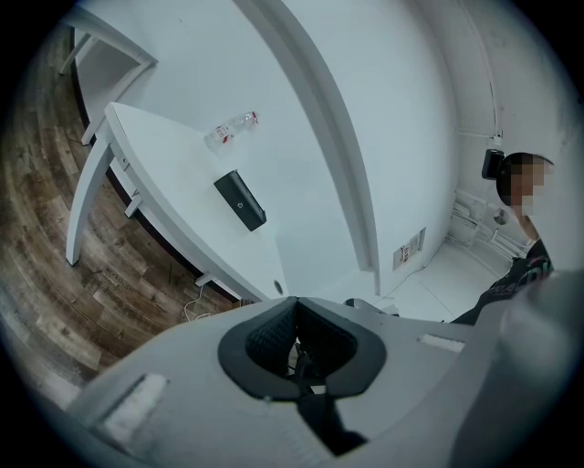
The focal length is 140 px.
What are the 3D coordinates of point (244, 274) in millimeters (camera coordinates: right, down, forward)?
(-125, 109, 334)

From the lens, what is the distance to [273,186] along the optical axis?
2.631 ft

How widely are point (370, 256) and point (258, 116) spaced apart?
1.54m

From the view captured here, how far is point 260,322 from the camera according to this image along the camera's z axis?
0.07 m

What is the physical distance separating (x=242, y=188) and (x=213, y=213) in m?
0.19

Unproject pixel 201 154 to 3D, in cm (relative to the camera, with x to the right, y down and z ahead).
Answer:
(-35.4, -29.9, 43.3)

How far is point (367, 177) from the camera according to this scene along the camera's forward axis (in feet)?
2.45

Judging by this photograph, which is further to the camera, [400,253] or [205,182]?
[400,253]

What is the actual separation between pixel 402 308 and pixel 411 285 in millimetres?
373

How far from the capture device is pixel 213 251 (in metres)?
0.27

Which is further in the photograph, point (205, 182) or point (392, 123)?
point (392, 123)

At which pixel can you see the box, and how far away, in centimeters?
[240,199], 48.1 centimeters

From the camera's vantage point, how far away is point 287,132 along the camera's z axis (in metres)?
0.67

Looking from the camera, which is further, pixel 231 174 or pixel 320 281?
pixel 320 281

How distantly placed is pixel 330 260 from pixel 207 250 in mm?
1124

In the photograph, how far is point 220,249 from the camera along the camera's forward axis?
11.66 inches

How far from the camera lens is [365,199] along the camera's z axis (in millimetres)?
899

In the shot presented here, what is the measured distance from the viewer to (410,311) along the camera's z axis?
1.33 meters
